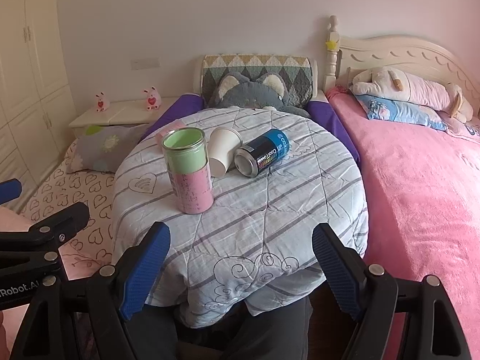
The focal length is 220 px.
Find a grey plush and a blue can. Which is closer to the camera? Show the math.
Grey plush: at (267, 91), depth: about 112.3 cm
Blue can: at (269, 148), depth: about 43.1 cm
Compare the depths: 43.1 < 112.3
Answer: blue can
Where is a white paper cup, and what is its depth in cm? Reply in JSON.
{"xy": [225, 141], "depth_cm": 44.5}
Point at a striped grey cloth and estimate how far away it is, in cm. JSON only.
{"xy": [249, 249], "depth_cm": 30.8}
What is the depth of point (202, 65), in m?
1.246
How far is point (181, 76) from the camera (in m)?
1.458
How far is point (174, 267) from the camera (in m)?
0.301
